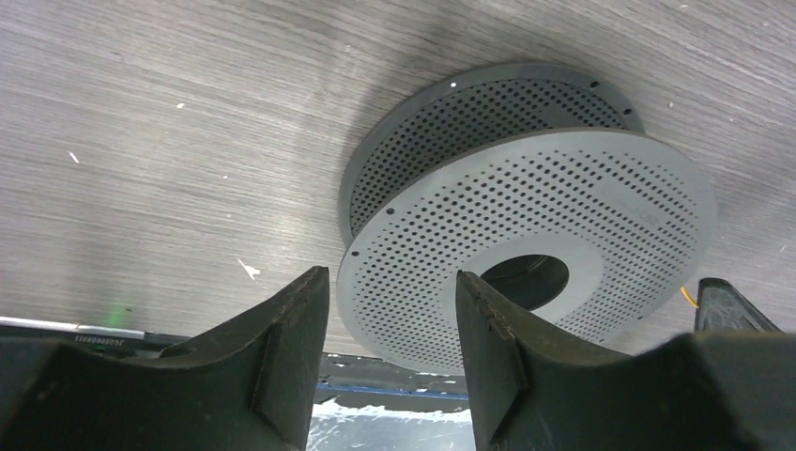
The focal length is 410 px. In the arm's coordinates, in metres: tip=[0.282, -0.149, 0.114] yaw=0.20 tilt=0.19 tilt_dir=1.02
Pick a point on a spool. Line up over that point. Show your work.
Spool: at (512, 185)
Where the gripper would land: (381, 218)
Gap right in the image ≈ 0.055 m
Gap up in the image ≈ 0.014 m
Image right, in the arm's axes = (cos(yaw), sin(yaw)) = (cos(0.20), sin(0.20)) = (0.980, 0.199)
Image up, in the arm's axes = (-sin(yaw), cos(yaw)) = (-0.199, 0.980)
Move = gap right × image right + gap up × image up = 0.055 × (0.980, 0.199) + 0.014 × (-0.199, 0.980) = (0.051, 0.025) m
New position = tip + move = (0.282, -0.149) + (0.051, 0.025) = (0.333, -0.124) m
Distance to move = √(0.051² + 0.025²) = 0.057 m
Lined up before the move (within 0.02 m)? 0.057 ≥ 0.02, so no
